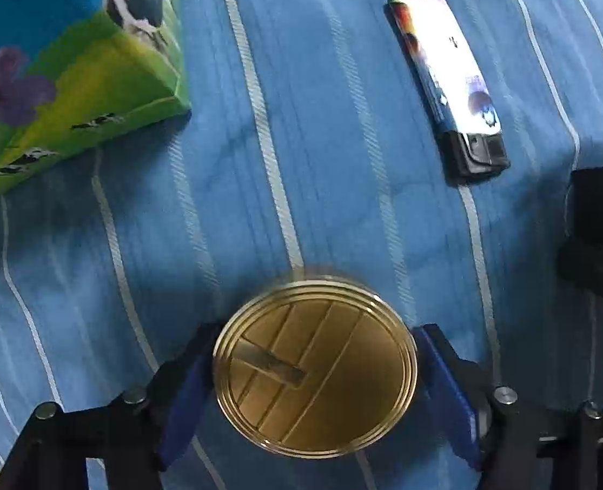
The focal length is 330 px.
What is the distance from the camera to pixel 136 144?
96mm

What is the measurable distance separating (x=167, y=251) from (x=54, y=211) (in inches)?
2.03

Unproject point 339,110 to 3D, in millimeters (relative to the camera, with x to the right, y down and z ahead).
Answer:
(11, -41, 95)

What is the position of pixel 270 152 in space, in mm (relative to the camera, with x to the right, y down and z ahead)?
(-10, -28, 96)

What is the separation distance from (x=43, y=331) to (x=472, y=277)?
0.16 meters

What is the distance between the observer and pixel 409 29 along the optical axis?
0.301 feet

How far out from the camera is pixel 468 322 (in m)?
0.10

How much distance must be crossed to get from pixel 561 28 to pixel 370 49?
0.347ft

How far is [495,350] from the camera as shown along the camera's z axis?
4.05 inches

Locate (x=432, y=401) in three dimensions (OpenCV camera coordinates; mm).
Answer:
(39, 48, 87)

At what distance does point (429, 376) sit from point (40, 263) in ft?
0.47

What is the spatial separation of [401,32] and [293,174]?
6.4cm

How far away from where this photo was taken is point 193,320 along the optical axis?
98 mm

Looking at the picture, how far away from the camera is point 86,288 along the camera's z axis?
0.10m

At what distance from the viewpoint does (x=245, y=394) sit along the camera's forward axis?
9.1 centimetres

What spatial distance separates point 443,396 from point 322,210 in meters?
0.06

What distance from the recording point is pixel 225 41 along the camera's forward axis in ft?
0.31

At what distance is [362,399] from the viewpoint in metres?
0.09
